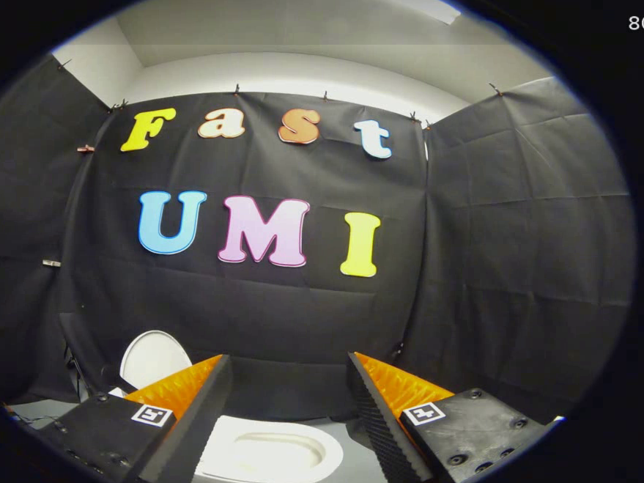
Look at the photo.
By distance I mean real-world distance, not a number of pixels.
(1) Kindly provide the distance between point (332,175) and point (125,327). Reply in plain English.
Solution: A straight line from point (332,175) to point (125,327) would be 132.2cm long.
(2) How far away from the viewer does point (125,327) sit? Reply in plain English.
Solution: In camera coordinates, point (125,327) has a depth of 76.9cm.
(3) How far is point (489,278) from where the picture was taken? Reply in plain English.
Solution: The depth of point (489,278) is 76.4cm.
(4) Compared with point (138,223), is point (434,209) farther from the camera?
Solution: Yes.
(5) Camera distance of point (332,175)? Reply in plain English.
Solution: Point (332,175) is at a depth of 105.5cm.
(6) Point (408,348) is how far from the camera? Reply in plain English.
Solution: In this image, the depth of point (408,348) is roughly 101.2cm.
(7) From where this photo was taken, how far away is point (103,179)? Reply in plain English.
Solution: Point (103,179) appears at a camera distance of 78.9cm.
